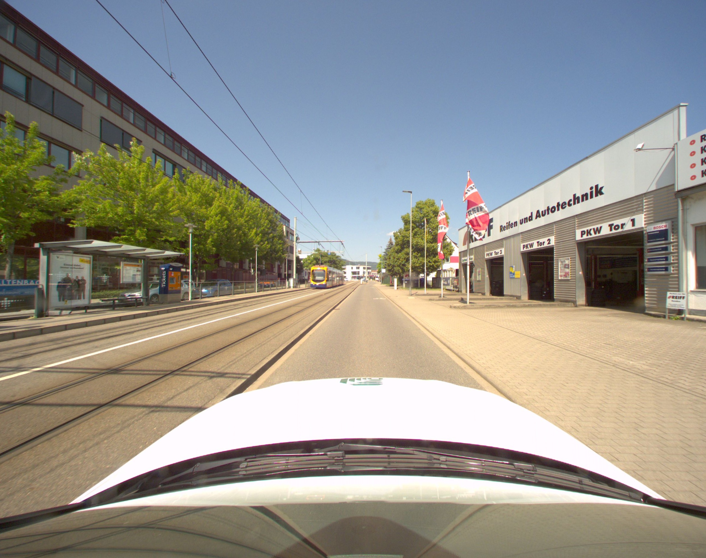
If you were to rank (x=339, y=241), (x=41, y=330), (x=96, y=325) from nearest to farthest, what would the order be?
(x=41, y=330), (x=96, y=325), (x=339, y=241)

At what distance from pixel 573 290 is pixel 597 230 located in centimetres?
297

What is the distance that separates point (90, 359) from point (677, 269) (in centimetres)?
1503

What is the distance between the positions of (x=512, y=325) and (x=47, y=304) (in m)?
14.6

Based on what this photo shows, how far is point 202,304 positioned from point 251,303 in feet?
8.58

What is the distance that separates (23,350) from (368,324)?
7692 millimetres

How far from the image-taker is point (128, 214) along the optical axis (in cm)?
1734

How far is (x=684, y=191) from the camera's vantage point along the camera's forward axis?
317 inches

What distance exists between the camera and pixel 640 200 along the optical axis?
377 inches

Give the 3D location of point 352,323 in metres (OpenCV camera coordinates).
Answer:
(-0.20, 1.57, 9.07)

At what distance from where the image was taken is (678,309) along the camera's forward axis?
8.27 m

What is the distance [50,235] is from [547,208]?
3310cm

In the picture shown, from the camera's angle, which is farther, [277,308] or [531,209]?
[531,209]

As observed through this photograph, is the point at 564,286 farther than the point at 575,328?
Yes

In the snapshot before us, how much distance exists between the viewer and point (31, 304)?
949cm

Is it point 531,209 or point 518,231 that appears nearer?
point 531,209

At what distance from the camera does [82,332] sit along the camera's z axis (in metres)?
6.76

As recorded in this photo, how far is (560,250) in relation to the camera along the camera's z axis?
13538mm

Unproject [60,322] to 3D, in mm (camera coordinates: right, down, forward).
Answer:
(-8117, 1206, 7203)

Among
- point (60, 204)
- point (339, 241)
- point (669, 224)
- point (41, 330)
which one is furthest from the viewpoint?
point (339, 241)

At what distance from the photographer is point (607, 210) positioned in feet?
35.7

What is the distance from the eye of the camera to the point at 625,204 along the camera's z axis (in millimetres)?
10163

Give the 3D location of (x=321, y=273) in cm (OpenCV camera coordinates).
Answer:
(-526, -59, 3802)
